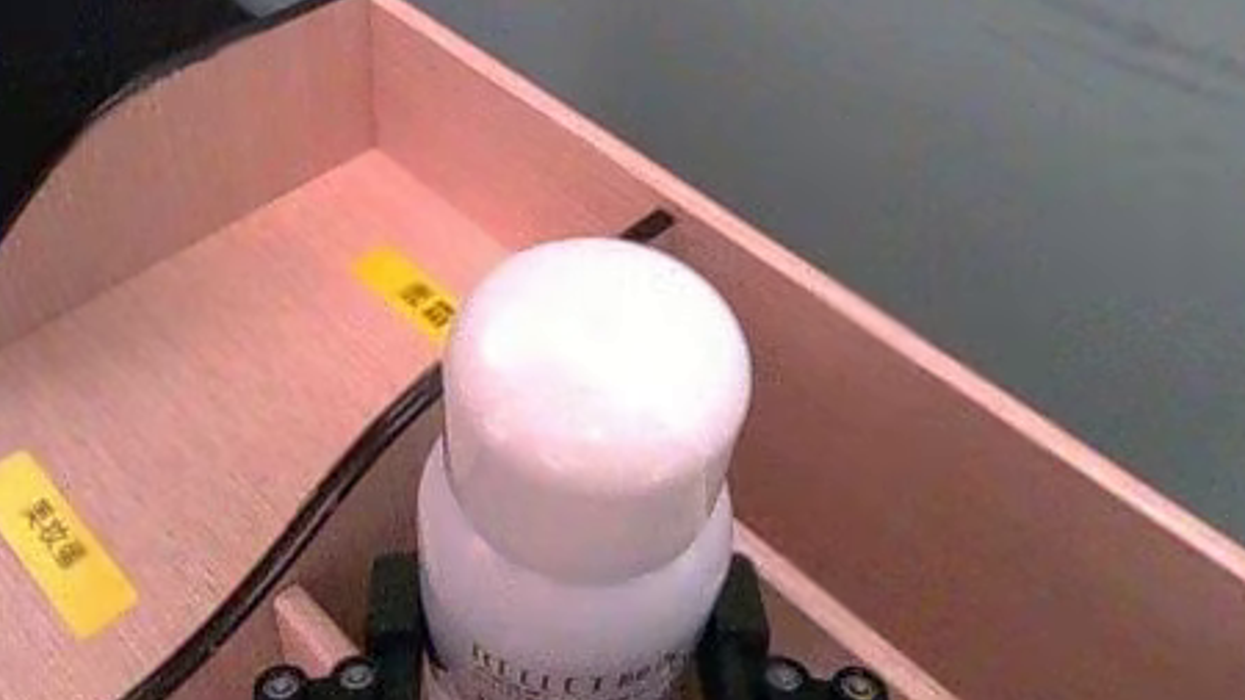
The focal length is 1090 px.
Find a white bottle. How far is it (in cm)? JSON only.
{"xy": [576, 513], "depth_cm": 11.8}
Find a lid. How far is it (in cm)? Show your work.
Pixel: (593, 361)
Edges: (596, 239), (596, 579)
Size in the image = 579 - 239 = 340 px
Physical size ~ 4.0 cm
Depth = focal length * physical size / size in the image = 1090 * 4.0 / 340 = 12.8 cm
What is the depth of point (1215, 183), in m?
0.251
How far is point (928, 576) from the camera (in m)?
0.236
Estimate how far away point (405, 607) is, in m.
0.151
